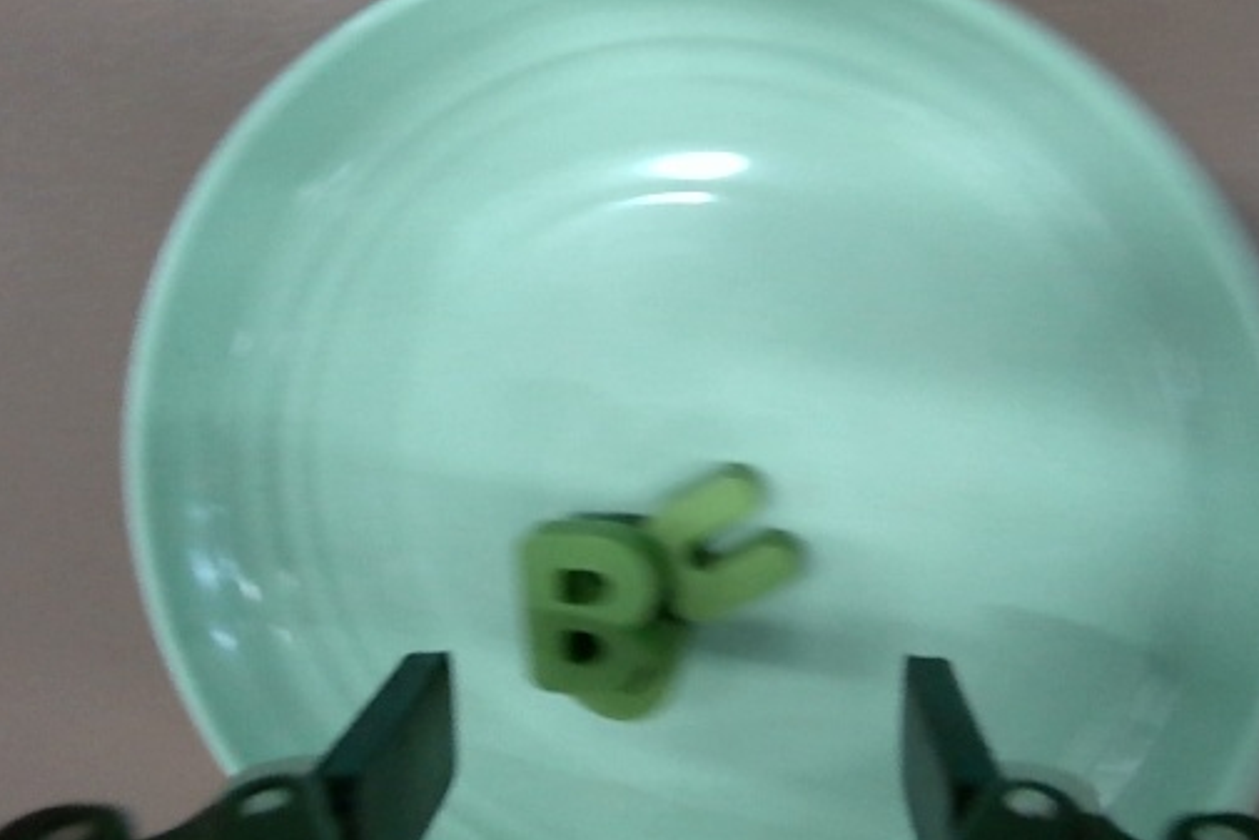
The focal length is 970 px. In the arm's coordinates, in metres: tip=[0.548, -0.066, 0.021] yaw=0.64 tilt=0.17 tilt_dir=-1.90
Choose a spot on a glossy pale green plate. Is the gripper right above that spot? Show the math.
Glossy pale green plate: at (636, 203)
Where the gripper would land: (700, 657)
Offset right in the image ≈ -0.009 m
Offset up in the image ≈ 0.088 m
Image right, in the arm's axes = (cos(yaw), sin(yaw)) = (cos(0.64), sin(0.64)) = (0.802, 0.597)
Image up, in the arm's axes = (-sin(yaw), cos(yaw)) = (-0.597, 0.802)
Move = offset right × image right + offset up × image up = -0.009 × (0.802, 0.597) + 0.088 × (-0.597, 0.802) = (-0.060, 0.065) m
New position = tip + move = (0.548, -0.066) + (-0.060, 0.065) = (0.488, -0.001) m
Distance to move = √((-0.060)² + 0.065²) = 0.088 m
Lined up (within 0.02 m)? 0.088 ≥ 0.02, so no
